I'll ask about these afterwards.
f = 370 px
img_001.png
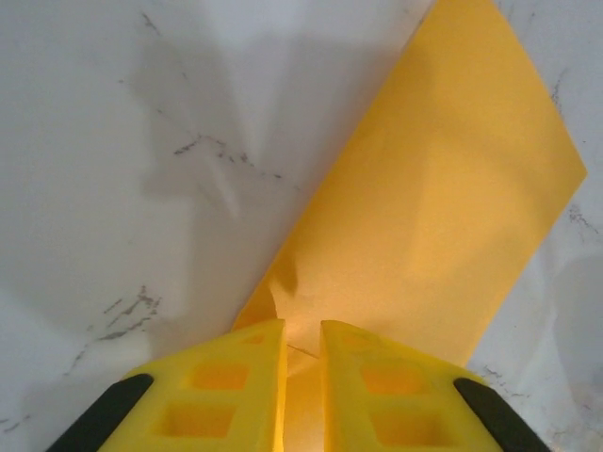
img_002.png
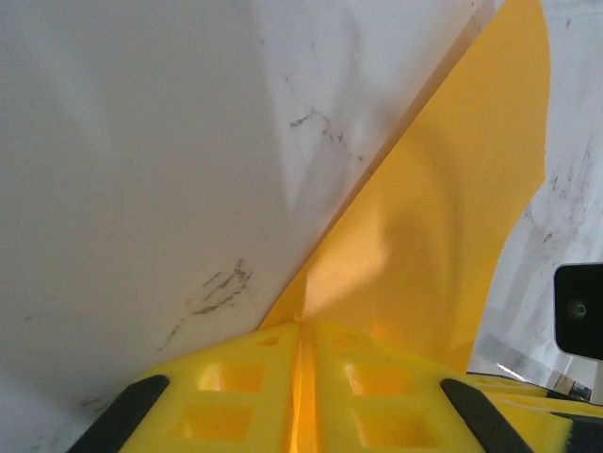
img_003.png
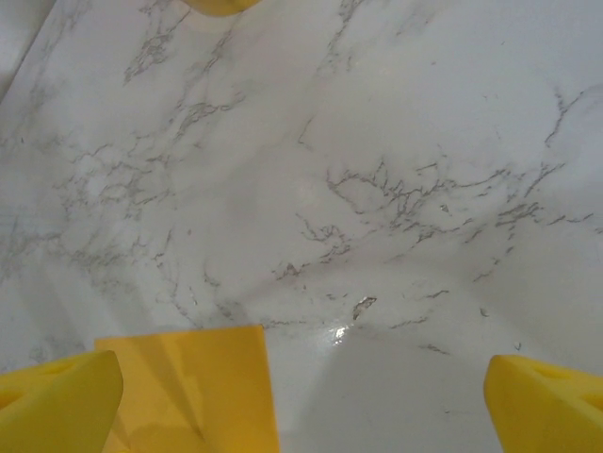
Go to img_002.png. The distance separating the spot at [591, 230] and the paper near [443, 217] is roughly 29 cm.
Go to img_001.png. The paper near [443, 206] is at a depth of 11 cm.
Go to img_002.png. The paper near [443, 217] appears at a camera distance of 12 cm.
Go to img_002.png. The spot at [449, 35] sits 10 cm from the camera.
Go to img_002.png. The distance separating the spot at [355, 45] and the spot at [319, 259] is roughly 5 cm.
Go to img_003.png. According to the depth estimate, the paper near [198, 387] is 23 cm from the camera.
